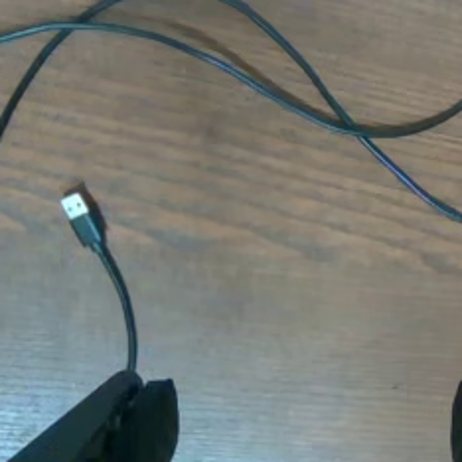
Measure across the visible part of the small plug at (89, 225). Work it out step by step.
Actual span ~ 3.6 cm
Edges: (71, 189), (99, 246)
Apparent span = sqrt((99 - 71)**2 + (246 - 189)**2) = 64 px
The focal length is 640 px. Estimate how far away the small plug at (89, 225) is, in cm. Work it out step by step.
Depth = focal length * actual span / apparent span = 640 * 3.6 / 64 = 36.0 cm
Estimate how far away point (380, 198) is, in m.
0.420
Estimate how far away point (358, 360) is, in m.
0.401
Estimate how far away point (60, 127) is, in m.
0.370
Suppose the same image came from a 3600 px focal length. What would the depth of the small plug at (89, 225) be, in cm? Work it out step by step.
Depth = focal length * actual span / apparent span = 3600 * 3.6 / 64 = 202.5 cm
